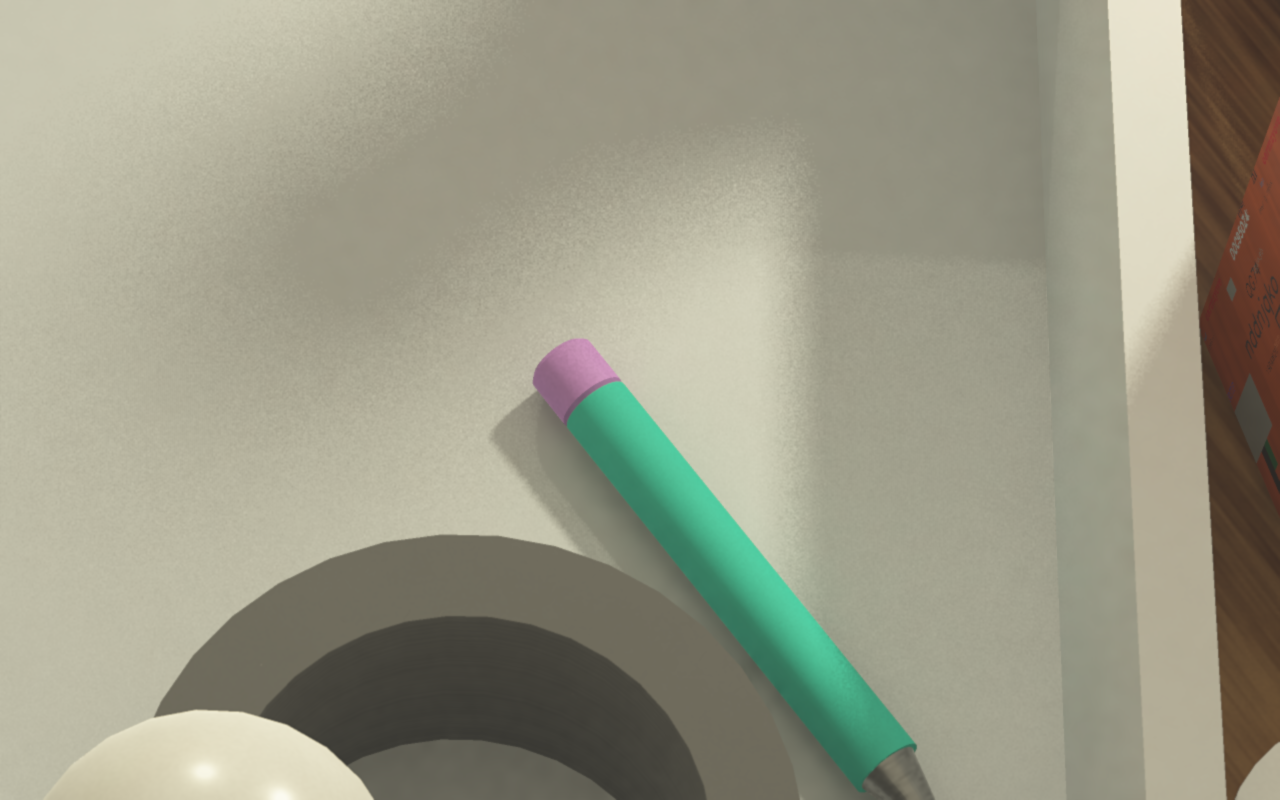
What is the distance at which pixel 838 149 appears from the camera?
2.542ft

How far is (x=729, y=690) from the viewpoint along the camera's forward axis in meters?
0.67

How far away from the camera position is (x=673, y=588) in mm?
731

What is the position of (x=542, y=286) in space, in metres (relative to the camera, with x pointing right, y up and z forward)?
(-0.017, 0.020, 0.757)

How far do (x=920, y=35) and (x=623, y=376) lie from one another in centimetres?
9.1

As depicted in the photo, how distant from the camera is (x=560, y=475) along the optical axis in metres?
0.74

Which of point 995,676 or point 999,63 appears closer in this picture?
point 995,676

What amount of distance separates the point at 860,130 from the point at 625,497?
9.0cm

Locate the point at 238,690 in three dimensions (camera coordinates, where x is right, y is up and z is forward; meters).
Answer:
(-0.062, -0.045, 0.664)

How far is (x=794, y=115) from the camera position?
0.78 metres

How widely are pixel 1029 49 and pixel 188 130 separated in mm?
155

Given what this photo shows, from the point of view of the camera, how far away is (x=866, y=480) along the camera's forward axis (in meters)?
0.74

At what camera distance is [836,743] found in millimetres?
709

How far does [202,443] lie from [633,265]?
0.274 ft

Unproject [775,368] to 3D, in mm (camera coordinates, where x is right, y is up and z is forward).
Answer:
(24, 6, 752)

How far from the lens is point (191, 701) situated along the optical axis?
0.66m

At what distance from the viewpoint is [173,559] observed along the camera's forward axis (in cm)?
72.8

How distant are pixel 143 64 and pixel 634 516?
0.13 m
